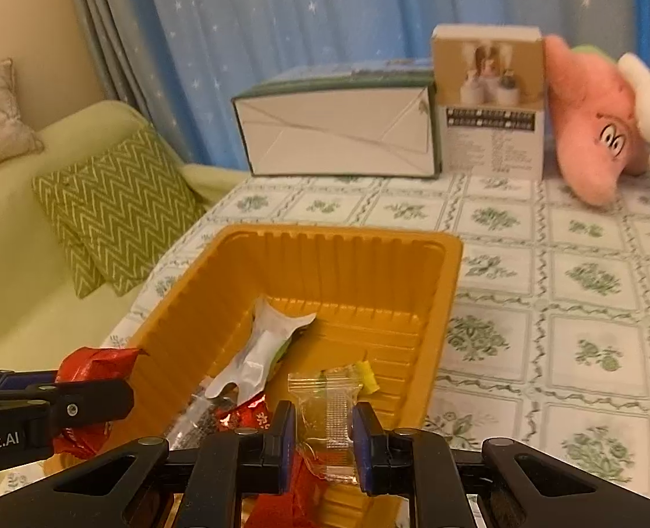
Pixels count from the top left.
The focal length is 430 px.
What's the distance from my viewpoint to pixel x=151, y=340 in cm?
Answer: 29.8 cm
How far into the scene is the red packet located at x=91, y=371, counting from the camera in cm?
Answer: 17.0 cm
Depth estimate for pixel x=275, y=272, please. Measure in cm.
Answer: 38.9 cm
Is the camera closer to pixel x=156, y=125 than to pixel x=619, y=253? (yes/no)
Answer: No
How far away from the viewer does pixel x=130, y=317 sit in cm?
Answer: 41.5 cm
